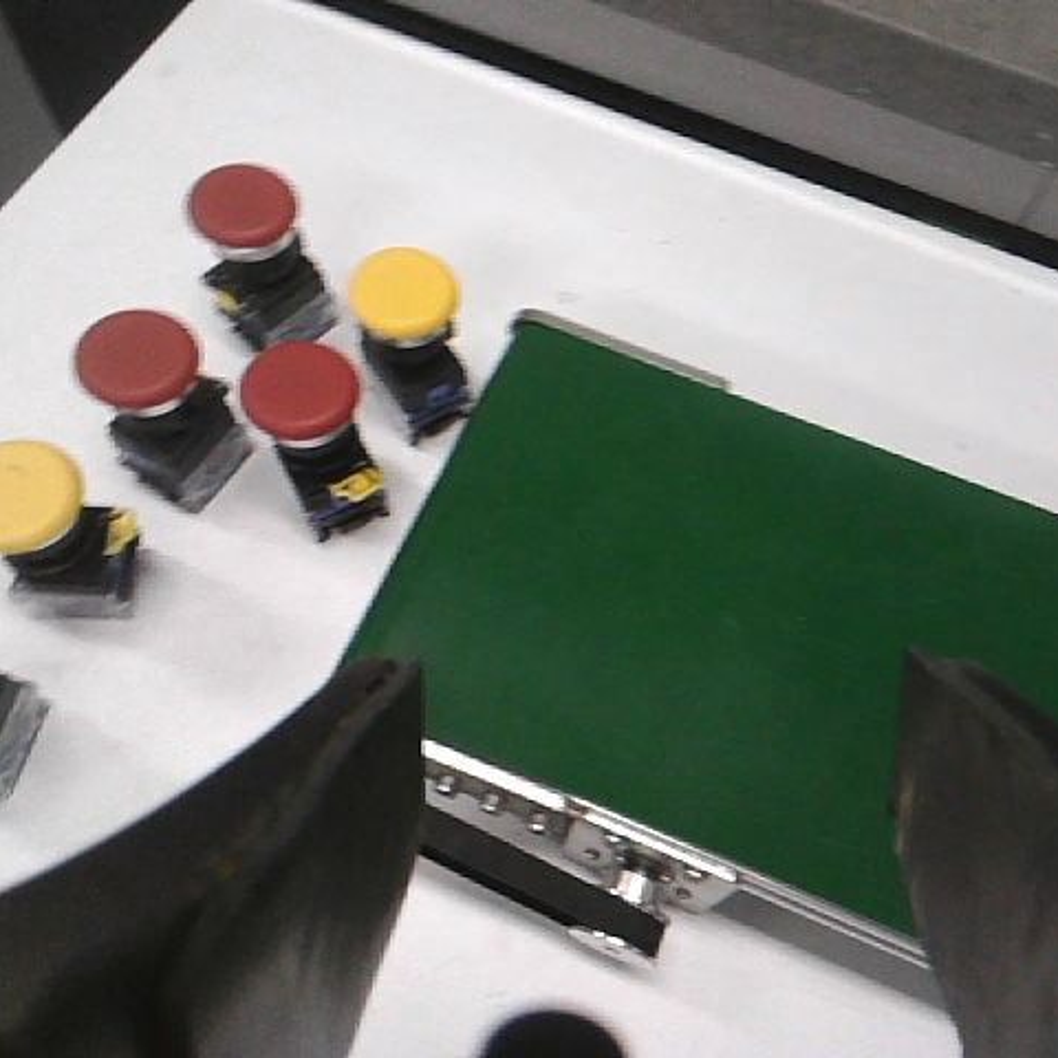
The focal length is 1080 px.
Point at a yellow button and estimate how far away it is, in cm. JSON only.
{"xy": [20, 486], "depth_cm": 32.3}
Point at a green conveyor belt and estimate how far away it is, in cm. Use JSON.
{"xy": [662, 585], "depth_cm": 34.0}
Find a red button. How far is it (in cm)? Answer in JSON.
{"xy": [139, 358], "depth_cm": 34.7}
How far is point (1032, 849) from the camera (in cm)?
9.0
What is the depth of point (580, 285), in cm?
47.4
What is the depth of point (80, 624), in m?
0.38
